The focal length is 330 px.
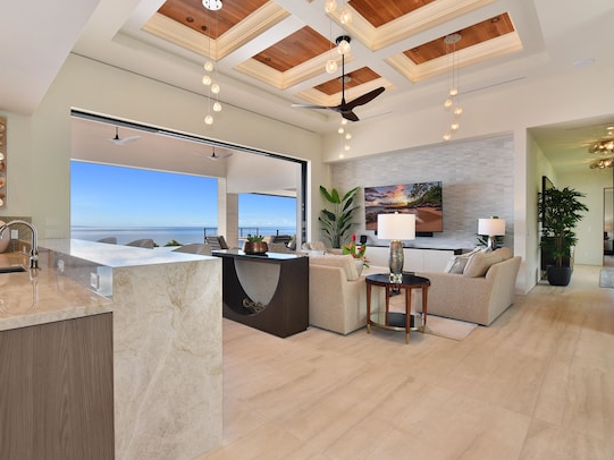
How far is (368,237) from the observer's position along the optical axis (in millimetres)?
7908

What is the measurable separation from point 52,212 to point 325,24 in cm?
398

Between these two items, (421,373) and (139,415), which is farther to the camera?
(421,373)

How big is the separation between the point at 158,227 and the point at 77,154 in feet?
18.6

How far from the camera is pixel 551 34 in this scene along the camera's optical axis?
159 inches

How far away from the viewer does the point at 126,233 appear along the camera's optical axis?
12.3 m

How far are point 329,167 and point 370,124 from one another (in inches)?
63.1

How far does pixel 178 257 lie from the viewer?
5.63ft

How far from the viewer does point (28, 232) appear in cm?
346

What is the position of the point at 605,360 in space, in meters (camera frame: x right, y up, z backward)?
(2.54, -1.12, -2.98)

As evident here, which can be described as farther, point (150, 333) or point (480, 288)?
point (480, 288)

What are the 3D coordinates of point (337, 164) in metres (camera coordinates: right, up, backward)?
(0.76, 1.65, -8.47)

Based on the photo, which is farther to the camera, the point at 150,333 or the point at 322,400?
the point at 322,400

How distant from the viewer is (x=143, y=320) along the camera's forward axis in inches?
58.3

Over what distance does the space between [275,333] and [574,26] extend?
4771mm

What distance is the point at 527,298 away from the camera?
544 cm

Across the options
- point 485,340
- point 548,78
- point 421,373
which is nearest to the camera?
point 421,373

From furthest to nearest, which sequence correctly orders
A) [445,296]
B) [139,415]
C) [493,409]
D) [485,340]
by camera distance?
[445,296], [485,340], [493,409], [139,415]

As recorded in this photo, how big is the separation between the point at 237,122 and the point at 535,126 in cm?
497

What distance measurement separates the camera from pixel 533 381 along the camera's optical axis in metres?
2.59

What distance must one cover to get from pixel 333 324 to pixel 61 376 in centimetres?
267

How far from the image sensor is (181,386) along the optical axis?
1.61 meters

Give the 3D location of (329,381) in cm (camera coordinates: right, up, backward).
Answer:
(16, -113, -252)
